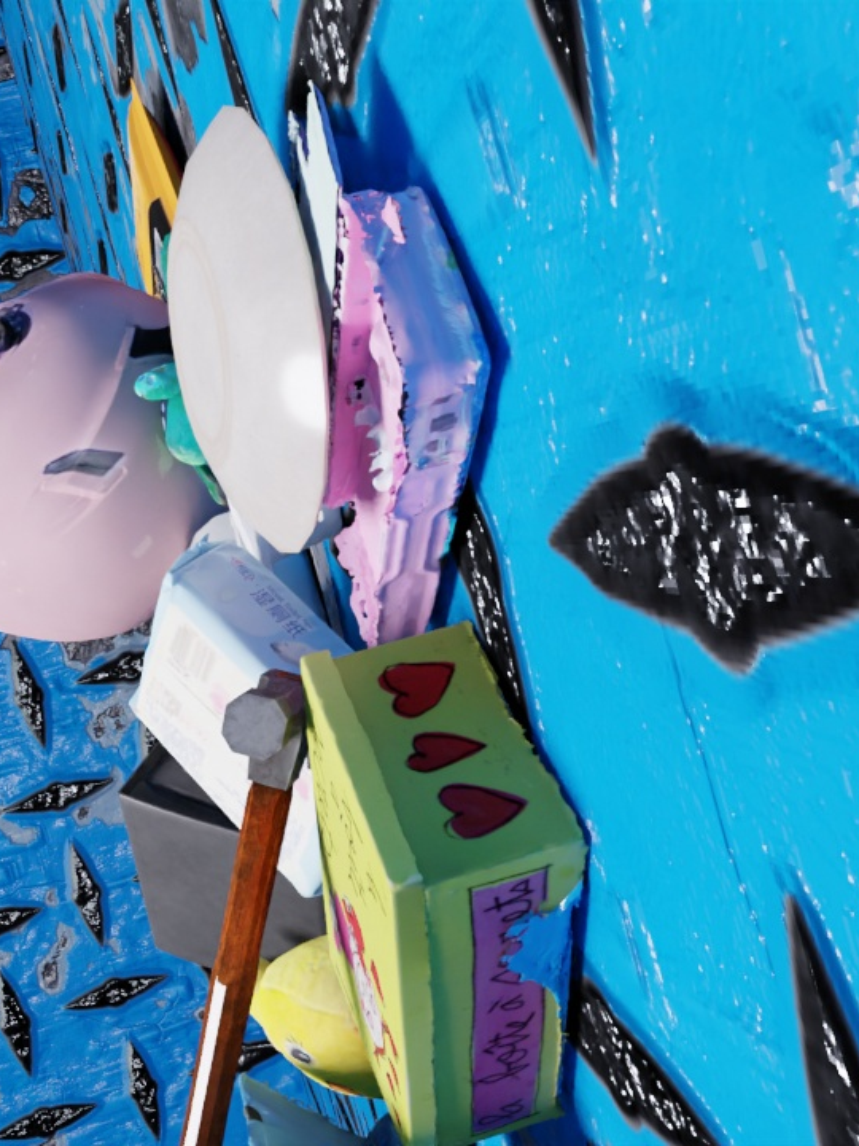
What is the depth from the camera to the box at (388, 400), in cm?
57.3
